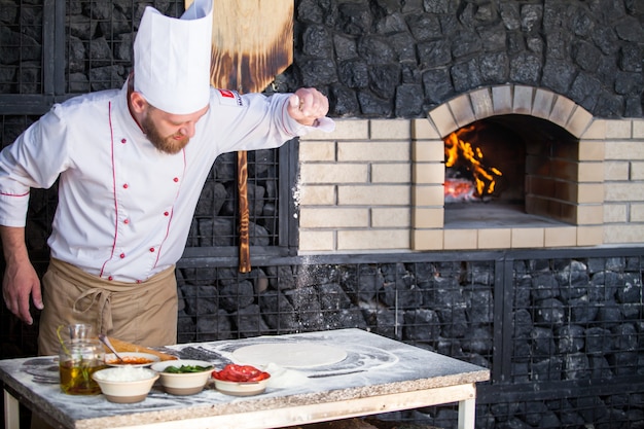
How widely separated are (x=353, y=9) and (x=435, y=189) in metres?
1.01

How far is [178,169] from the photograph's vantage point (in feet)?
12.9

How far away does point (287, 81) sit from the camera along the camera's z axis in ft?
17.0

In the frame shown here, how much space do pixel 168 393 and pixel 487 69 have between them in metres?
2.93

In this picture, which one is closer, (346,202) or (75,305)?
(75,305)

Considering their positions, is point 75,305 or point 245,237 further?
point 245,237

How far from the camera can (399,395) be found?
11.2 ft

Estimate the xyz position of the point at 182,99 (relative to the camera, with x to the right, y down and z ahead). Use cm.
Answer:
(-50, -41, 367)

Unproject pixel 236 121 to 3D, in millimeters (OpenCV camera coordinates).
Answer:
(-354, -382, 4242)

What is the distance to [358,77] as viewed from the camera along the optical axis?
5246 mm

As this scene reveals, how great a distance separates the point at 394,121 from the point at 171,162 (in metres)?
1.70

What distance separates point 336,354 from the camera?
12.2 ft

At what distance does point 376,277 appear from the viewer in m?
5.36

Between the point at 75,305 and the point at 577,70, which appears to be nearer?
the point at 75,305

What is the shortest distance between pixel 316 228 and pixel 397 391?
1958 mm

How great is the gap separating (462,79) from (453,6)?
38 cm

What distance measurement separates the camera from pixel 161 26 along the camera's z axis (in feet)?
12.0

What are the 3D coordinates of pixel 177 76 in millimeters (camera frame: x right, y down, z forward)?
(-515, -491, 3662)

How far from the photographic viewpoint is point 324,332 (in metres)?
4.18

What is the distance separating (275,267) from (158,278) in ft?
3.84

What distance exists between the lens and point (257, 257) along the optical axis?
17.0ft
